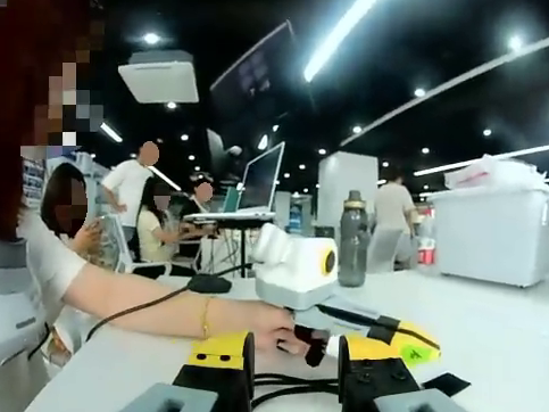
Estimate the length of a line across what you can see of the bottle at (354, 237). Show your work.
Actual span ≈ 7.4 cm
Edges: (340, 237), (369, 239)
Span in the image = √((369 - 340)² + (239 - 237)²) = 29 px
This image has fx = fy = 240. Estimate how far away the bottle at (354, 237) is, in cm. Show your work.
Depth = focal length × actual span / span in the image = 240 × 7.4 / 29 = 61.2 cm
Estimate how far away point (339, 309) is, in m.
0.23
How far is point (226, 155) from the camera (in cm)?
167.3
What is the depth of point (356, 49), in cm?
224.4
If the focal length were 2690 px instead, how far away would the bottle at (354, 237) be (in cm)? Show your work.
Depth = focal length × actual span / span in the image = 2690 × 7.4 / 29 = 686.4 cm
